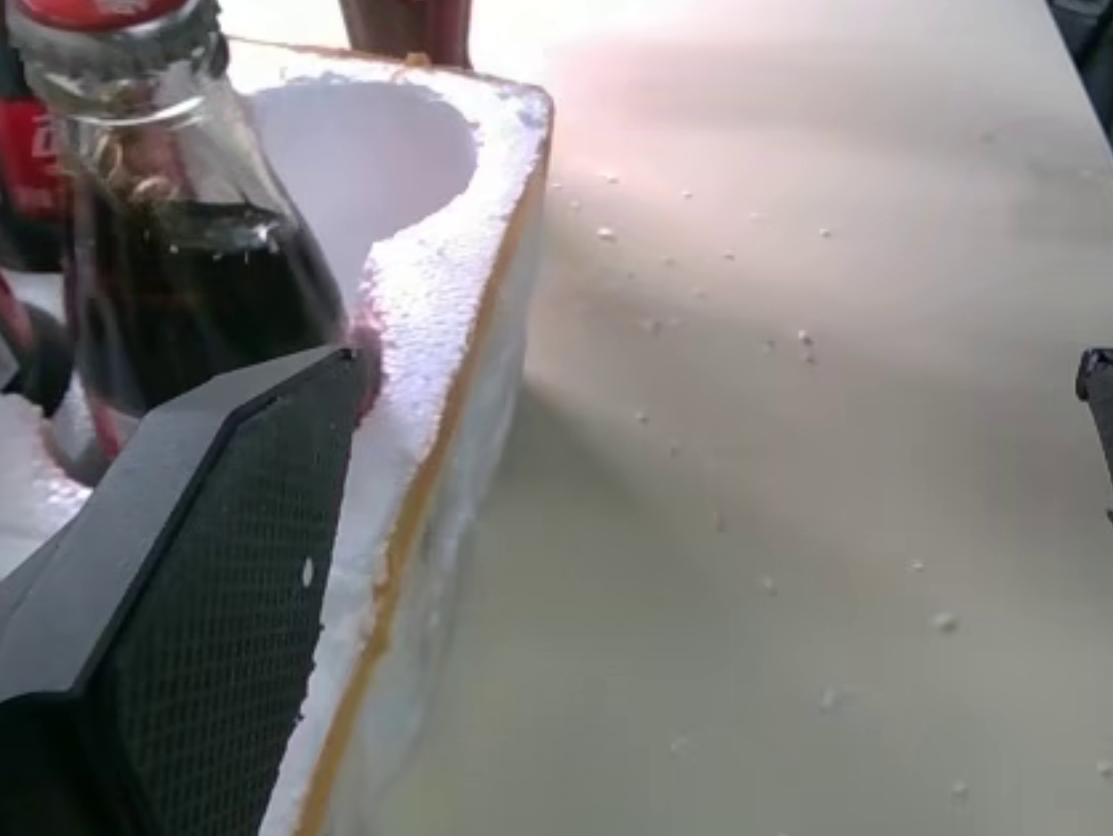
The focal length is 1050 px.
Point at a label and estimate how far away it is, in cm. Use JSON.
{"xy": [22, 126], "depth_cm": 24.3}
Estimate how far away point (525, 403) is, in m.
0.33
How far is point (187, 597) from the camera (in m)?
0.07
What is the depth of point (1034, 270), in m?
0.40
